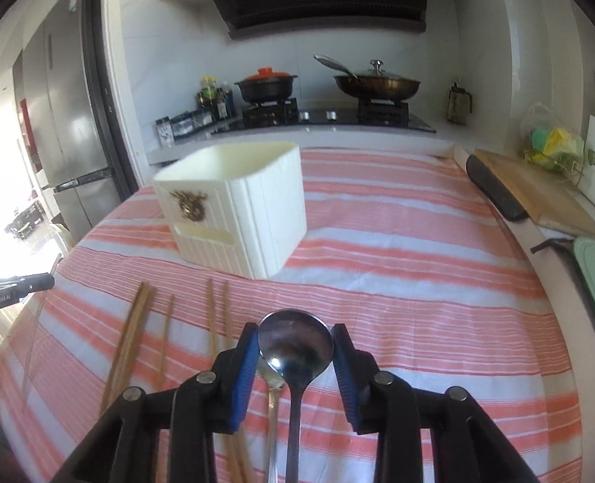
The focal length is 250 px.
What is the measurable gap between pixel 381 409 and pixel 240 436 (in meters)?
0.149

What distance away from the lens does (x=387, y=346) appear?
20.2 centimetres

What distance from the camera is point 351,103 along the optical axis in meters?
1.073

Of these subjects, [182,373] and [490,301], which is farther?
[490,301]

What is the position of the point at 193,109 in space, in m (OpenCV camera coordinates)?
(-0.497, -0.650, 1.036)

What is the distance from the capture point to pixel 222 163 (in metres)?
0.350

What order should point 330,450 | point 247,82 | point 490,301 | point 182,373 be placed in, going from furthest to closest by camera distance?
point 247,82 → point 490,301 → point 182,373 → point 330,450

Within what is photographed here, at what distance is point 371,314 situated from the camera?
0.763ft

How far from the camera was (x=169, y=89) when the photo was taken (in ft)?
2.787

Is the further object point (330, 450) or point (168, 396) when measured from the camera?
point (330, 450)

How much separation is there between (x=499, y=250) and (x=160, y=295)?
474 millimetres

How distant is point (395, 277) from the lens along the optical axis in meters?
0.269

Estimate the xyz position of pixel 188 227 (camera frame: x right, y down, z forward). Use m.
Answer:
(-0.129, -0.019, 0.282)

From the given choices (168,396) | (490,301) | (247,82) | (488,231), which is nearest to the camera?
(168,396)

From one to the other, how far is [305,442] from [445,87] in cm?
134.3

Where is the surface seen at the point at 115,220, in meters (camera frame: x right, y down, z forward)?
(-0.423, -0.059, 0.478)

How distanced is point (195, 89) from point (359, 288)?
124.1 cm

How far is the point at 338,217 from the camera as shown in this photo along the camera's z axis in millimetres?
374

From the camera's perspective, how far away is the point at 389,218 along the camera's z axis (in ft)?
1.182

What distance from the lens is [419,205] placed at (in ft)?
1.268

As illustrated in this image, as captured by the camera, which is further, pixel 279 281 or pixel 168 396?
pixel 279 281

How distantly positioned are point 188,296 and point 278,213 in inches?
5.66

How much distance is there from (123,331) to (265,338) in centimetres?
23.4
